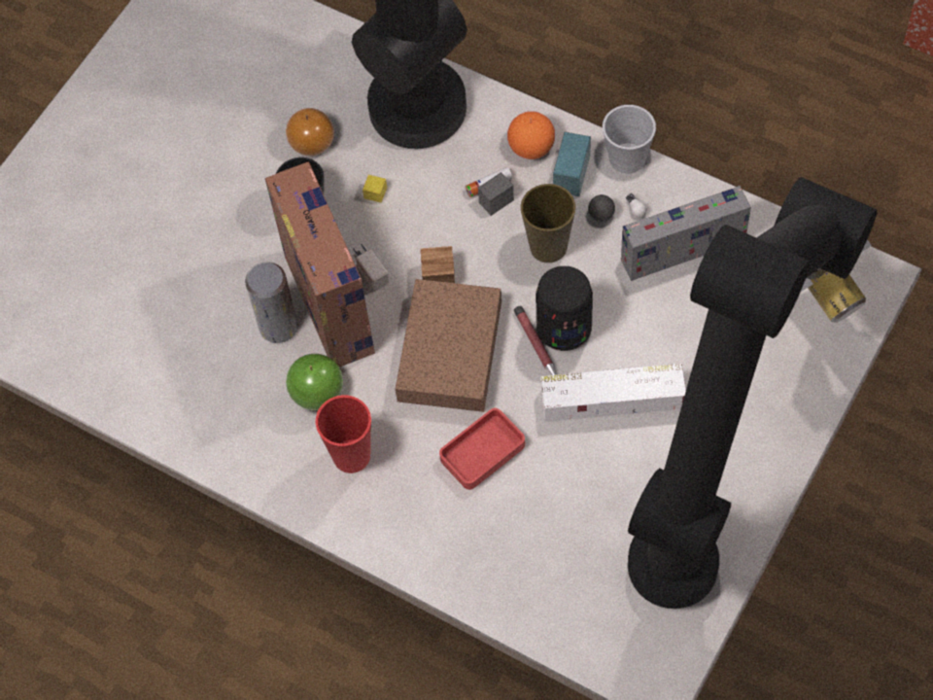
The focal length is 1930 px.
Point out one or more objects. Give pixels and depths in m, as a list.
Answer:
- box (680, 232): 2.526 m

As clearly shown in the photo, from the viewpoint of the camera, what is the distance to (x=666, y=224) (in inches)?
99.55

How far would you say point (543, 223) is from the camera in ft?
8.578

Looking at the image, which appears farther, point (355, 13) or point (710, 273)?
point (355, 13)

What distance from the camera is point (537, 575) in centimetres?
240.7

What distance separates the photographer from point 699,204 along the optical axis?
2540 millimetres

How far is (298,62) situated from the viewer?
2784 mm

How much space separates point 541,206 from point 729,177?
1.209 meters

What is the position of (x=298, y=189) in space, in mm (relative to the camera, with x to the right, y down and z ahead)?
(-213, -204, 2444)

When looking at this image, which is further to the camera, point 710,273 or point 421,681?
point 421,681

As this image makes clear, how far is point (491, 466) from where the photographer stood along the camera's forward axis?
2455mm

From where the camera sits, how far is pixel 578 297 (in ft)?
8.073

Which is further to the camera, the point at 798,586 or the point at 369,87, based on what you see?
the point at 798,586

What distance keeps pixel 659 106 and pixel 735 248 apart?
1.908 metres

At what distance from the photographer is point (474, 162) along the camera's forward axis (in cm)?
269.2

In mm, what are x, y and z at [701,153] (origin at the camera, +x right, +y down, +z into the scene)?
(456, -382, 3743)

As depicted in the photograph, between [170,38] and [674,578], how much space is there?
110.7 cm

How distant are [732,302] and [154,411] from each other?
0.916 metres
